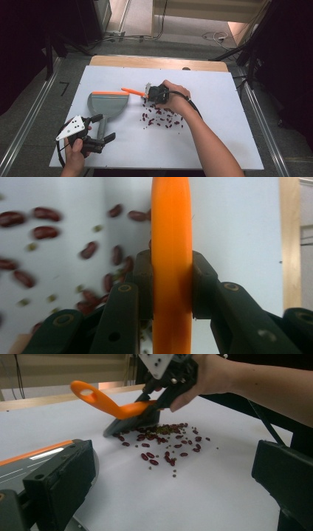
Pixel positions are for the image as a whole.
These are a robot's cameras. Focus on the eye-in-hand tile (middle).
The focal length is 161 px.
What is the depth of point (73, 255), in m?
0.122
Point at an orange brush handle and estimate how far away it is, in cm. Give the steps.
Position in the image: (172, 250)
Edge pixels: (152, 265), (192, 265)
Apparent span = 192 - 152 = 40 px
Real span ~ 2.0 cm
Distance = focal length * real span / apparent span = 161 * 2.0 / 40 = 8.1 cm
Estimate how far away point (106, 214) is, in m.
0.130
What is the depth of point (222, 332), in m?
0.069
